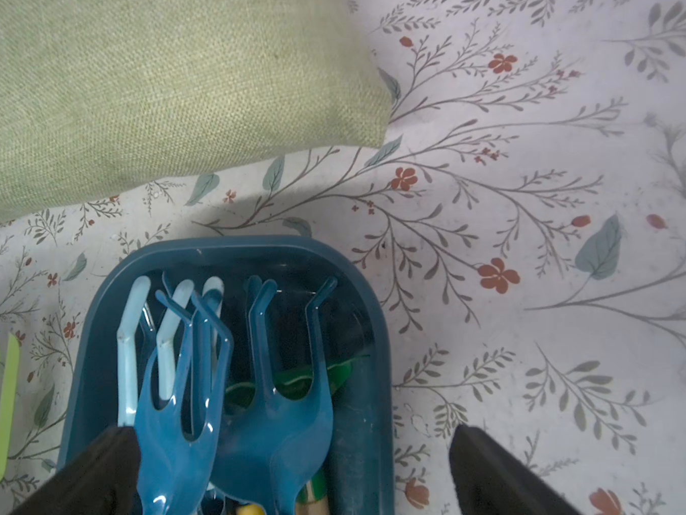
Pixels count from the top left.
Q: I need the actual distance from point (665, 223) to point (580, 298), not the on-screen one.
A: about 2 in
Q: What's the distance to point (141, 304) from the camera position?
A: about 7 in
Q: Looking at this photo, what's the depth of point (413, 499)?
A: about 7 in
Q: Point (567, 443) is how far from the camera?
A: about 7 in
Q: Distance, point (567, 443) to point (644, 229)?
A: about 4 in
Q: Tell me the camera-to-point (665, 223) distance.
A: about 8 in
